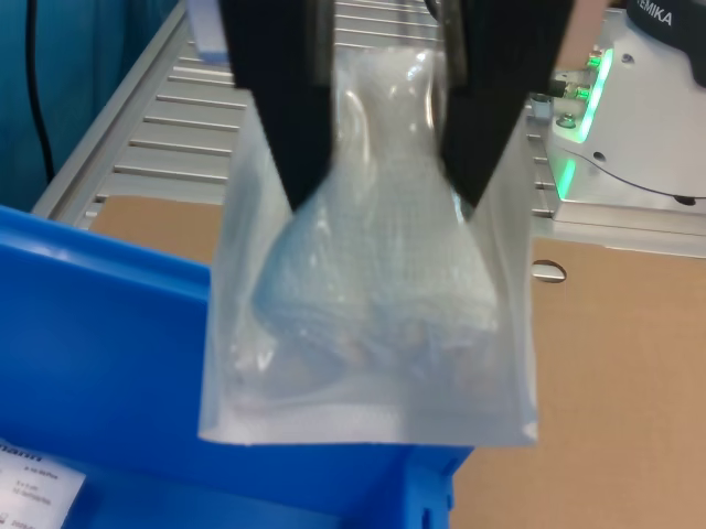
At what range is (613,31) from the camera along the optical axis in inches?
20.99

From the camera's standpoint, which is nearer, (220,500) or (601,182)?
(220,500)

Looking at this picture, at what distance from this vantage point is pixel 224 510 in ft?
0.985

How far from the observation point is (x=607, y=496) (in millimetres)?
347

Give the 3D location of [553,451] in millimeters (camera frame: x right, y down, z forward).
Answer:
(105, 100, 365)

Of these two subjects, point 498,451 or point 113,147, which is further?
point 113,147

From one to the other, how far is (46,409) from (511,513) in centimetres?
21.7

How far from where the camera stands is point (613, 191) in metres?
0.543

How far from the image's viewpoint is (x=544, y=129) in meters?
0.611

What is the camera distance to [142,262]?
9.29 inches

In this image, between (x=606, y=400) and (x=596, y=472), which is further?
(x=606, y=400)

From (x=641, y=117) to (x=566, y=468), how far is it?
298mm

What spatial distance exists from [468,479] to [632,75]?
0.342 meters

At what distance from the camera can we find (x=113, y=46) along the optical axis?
0.879 m

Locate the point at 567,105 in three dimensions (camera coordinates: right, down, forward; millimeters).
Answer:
(182, -136, 591)

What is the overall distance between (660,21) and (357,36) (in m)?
0.361

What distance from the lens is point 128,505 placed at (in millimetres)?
291
